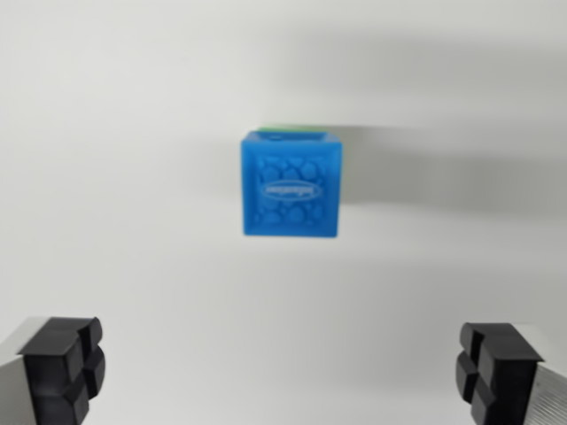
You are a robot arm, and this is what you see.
Can you measure point x=398, y=374 to point x=224, y=181? No need to be exact. Tell me briefly. The 3D distance between point x=398, y=374 and point x=224, y=181 comes to 22 centimeters.
If I'm looking through this camera, how far away is point x=547, y=171? No need to be exact. Tell me briefly. Point x=547, y=171 is at a depth of 34 centimeters.
For this image, determine the depth of point x=398, y=374. No need to be exact. Tell me briefly. Along the camera's viewing axis, point x=398, y=374 is 39 centimeters out.
Find the distance between point x=137, y=321 and the camera. No need to be exact. Tell me briefly. The z-distance from the camera to point x=137, y=321 is 38 centimeters.
Tell me how far into the scene point x=332, y=264 sits, measured from the camera. No need to be exact. Tell me briefly. The depth of point x=332, y=264 is 36 centimeters.
